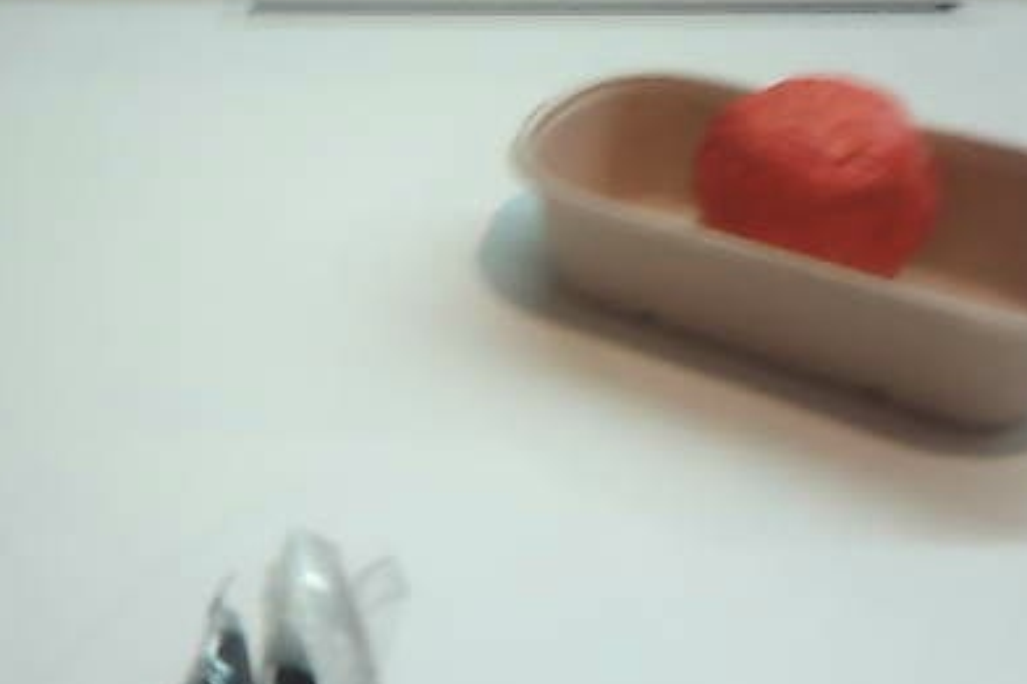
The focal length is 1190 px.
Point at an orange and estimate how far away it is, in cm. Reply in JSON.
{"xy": [816, 171], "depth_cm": 35.5}
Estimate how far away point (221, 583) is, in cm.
30.0
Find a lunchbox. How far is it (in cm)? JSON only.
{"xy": [978, 344], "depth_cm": 31.5}
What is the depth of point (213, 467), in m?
0.337
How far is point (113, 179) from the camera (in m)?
0.484
